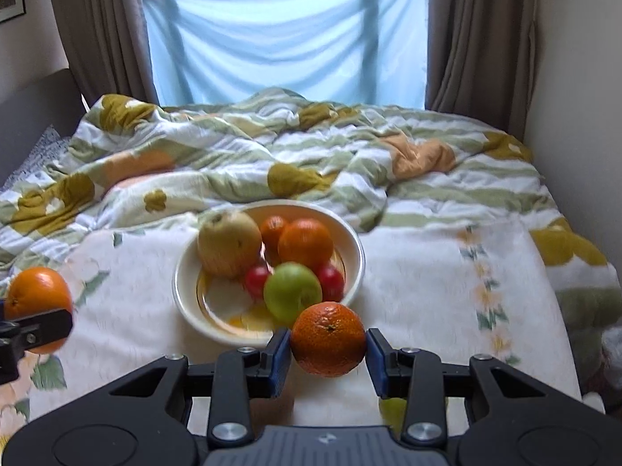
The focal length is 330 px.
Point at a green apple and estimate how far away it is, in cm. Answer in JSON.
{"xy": [292, 291], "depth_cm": 27.9}
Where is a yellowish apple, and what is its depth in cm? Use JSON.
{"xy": [230, 244], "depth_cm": 31.7}
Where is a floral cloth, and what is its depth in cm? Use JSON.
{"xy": [433, 273], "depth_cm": 35.1}
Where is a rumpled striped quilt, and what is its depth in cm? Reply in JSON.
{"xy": [277, 139], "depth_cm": 101.8}
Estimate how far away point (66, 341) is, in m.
0.287
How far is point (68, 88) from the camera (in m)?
1.090
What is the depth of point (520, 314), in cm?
30.0
